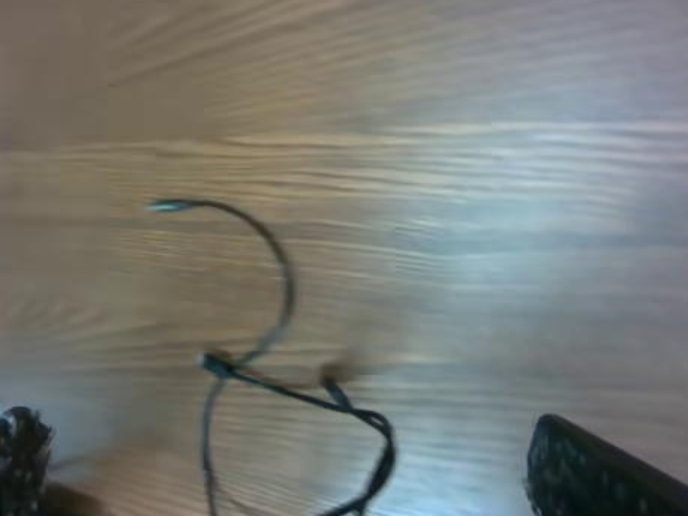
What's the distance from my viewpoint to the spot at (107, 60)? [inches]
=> around 17.9 inches
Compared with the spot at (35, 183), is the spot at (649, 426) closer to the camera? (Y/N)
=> Y
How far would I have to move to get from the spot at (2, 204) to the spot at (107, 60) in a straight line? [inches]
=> around 8.0 inches
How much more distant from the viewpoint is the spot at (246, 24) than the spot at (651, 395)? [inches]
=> around 3.8 inches
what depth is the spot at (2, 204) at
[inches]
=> around 19.7 inches
